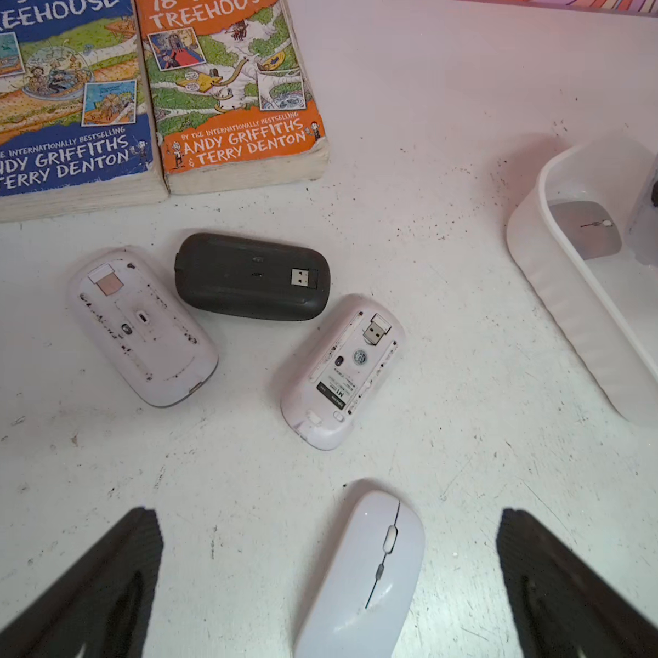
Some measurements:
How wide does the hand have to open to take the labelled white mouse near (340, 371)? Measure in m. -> It measures about 0.052 meters.
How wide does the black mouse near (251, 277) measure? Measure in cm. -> Probably around 5.5 centimeters.
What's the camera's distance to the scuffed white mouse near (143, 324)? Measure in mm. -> Roughly 242 millimeters from the viewpoint.
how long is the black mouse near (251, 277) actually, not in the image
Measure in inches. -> Roughly 4.4 inches.
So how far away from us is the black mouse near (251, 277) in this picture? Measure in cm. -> It's 26.7 centimeters away.
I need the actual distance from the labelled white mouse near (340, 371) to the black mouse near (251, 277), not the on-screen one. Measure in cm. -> 9.0 centimeters or so.
